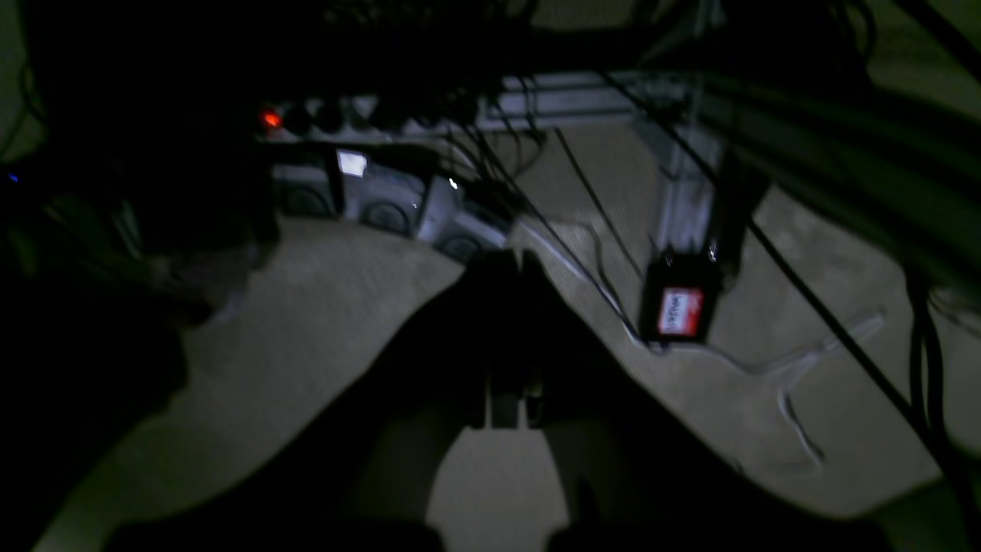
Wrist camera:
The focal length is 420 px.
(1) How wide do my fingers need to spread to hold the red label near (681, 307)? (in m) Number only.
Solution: 0.059
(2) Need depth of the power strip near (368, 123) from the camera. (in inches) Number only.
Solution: 19.5
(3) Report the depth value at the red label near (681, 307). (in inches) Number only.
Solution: 23.7
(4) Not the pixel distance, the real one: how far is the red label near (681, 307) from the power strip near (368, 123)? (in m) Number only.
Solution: 0.489
